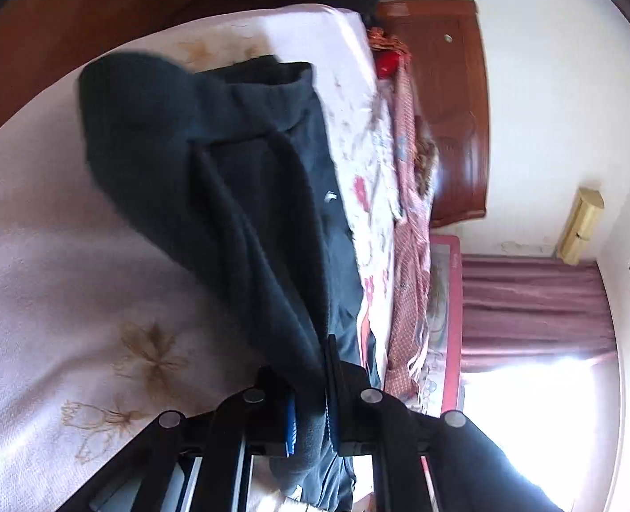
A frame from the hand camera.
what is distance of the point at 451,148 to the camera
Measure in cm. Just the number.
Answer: 163.2
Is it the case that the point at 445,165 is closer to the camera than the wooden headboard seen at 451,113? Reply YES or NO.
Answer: NO
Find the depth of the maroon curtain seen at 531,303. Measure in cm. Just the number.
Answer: 196.0
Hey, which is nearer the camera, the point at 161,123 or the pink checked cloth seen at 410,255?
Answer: point at 161,123
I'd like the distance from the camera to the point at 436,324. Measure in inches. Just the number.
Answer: 66.0
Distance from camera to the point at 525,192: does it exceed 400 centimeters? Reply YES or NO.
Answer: NO
